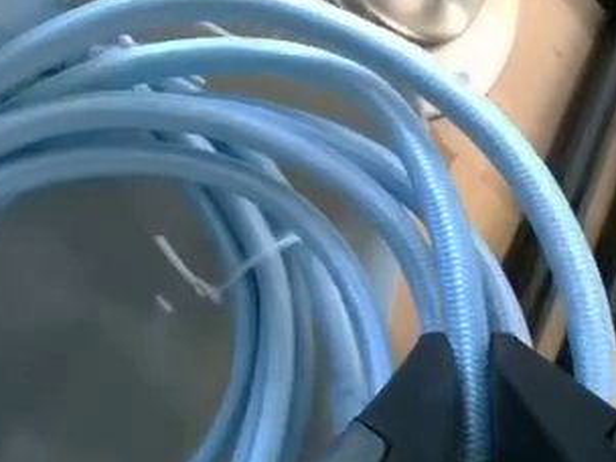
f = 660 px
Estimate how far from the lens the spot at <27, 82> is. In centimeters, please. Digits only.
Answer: 13.0
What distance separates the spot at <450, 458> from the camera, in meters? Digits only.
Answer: 0.068
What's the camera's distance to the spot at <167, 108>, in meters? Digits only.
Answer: 0.126
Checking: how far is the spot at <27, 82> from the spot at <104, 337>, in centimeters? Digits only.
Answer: 9.3
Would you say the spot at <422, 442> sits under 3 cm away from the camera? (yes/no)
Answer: No
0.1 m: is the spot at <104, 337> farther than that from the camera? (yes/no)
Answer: Yes
